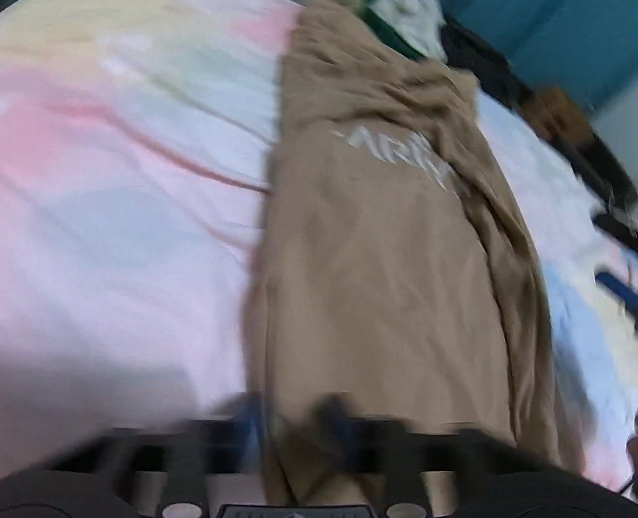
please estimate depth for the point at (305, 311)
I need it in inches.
Around 8.2 inches.
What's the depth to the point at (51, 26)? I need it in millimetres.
Around 267 millimetres.
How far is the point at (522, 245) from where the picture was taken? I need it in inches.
Around 13.0 inches.
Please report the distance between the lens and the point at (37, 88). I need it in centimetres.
Around 21.8 centimetres.
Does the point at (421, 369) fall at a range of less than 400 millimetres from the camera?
Yes.
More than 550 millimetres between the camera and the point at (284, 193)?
No.
